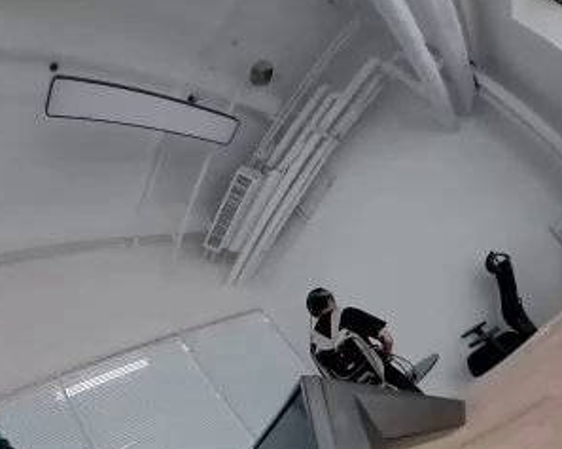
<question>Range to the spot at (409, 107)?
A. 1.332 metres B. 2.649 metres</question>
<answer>B</answer>
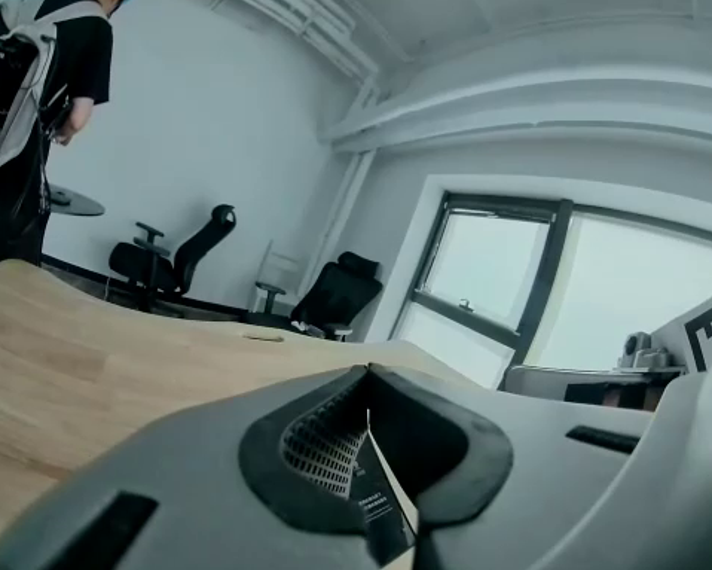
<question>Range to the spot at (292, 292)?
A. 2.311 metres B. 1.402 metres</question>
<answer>A</answer>
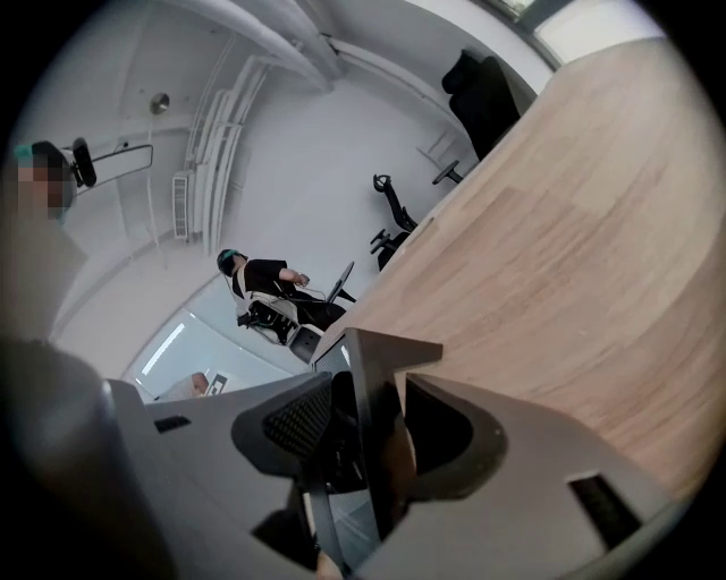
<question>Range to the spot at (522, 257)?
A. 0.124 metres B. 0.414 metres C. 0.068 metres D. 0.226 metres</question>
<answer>A</answer>
